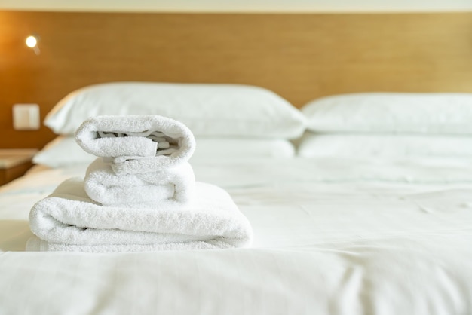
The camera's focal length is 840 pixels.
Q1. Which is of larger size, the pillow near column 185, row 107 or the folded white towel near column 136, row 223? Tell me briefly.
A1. The pillow is bigger.

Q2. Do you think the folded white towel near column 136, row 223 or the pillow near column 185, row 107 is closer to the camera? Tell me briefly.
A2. The folded white towel is in front.

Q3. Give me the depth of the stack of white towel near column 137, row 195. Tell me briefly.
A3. 1.30m from the camera.

